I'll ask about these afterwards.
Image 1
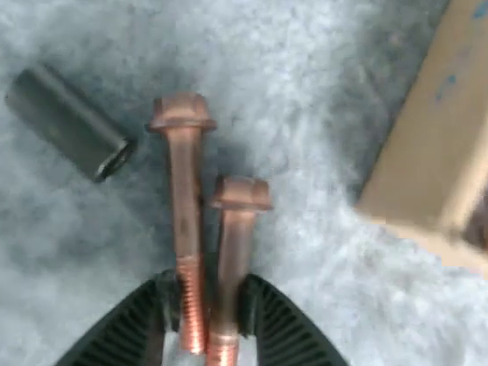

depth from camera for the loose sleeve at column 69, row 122 112mm
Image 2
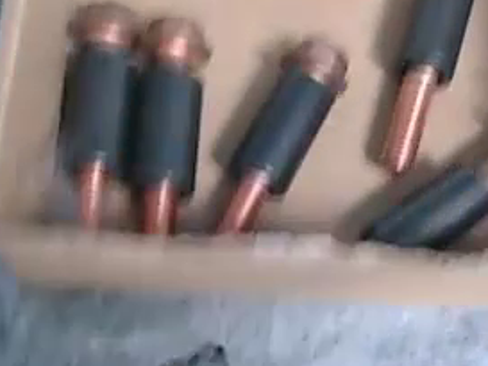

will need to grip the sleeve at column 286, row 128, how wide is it 17mm
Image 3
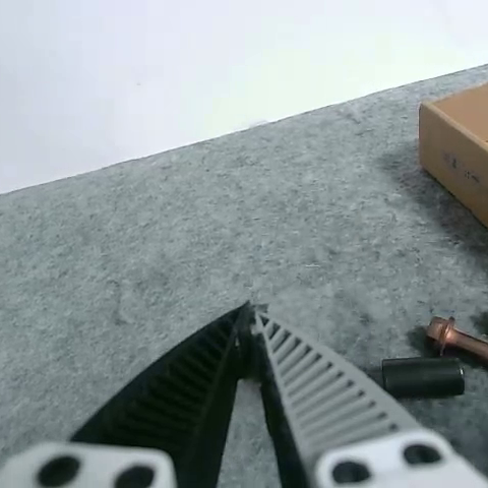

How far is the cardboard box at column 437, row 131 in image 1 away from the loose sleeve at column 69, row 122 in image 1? 97mm
